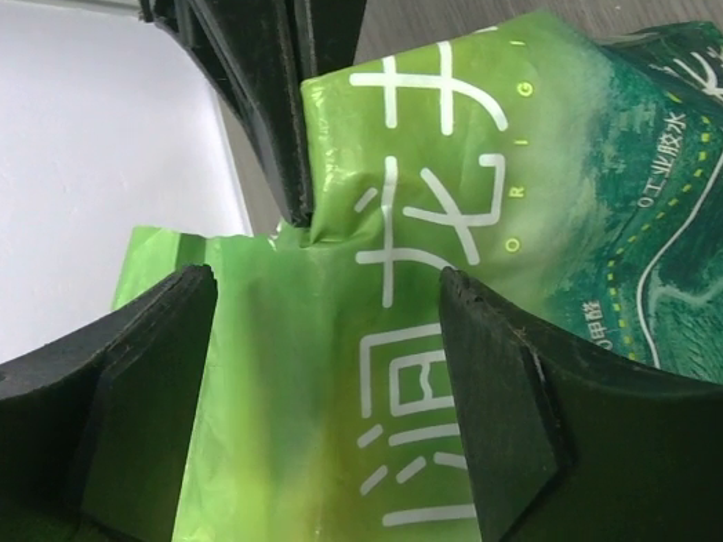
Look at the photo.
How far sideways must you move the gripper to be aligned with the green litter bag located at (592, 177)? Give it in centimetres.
7.3 right
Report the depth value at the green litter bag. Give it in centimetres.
14.8
